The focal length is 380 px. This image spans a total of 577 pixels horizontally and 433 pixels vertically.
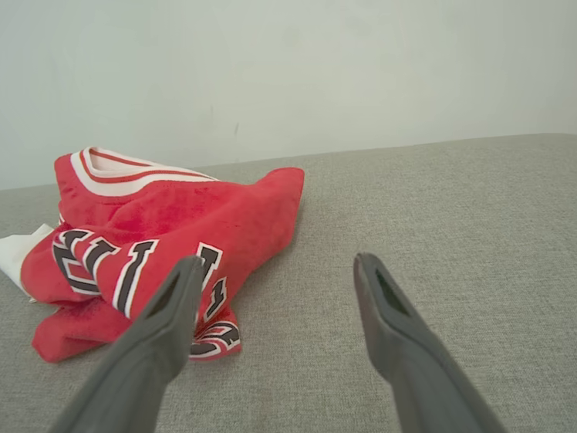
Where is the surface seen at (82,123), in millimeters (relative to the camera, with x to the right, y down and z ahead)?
(-344, -154, 650)

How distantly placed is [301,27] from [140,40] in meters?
0.239

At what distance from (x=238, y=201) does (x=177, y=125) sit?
1.494ft

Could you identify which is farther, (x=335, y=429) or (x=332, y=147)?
(x=332, y=147)

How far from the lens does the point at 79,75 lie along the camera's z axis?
0.615m

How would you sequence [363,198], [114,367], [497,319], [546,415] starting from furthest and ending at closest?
[363,198], [497,319], [546,415], [114,367]

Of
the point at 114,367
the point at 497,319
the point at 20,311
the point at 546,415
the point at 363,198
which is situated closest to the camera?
the point at 114,367

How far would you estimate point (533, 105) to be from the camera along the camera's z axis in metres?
0.594

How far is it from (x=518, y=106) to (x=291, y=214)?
0.504m

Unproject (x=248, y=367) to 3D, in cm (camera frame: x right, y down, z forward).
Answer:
(-2.2, 8.3, 20.0)

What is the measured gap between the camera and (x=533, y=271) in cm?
23.8

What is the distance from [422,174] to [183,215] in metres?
0.246

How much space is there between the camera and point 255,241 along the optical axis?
0.769 ft

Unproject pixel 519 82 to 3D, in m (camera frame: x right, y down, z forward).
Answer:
(0.346, -0.201, 0.581)

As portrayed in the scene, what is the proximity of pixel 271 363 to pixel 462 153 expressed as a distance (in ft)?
1.107

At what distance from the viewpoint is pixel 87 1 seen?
56.9 centimetres

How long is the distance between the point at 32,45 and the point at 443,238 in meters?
0.661

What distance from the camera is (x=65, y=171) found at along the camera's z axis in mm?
271

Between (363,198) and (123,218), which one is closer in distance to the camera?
(123,218)

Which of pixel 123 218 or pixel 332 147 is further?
pixel 332 147

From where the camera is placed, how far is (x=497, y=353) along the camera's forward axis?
192 millimetres

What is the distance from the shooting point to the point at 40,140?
666 mm

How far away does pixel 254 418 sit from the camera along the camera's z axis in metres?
0.177
